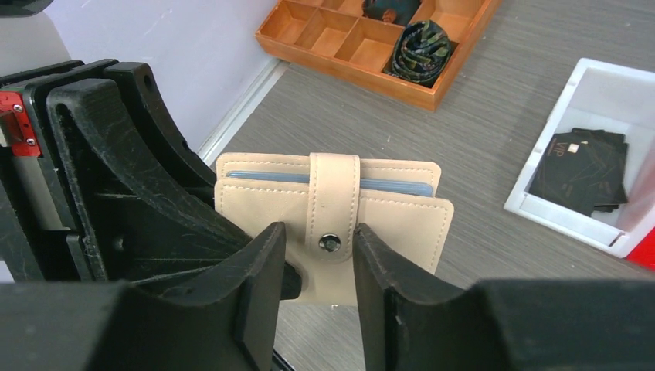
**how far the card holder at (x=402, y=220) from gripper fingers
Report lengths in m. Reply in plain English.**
0.038 m, roughly.

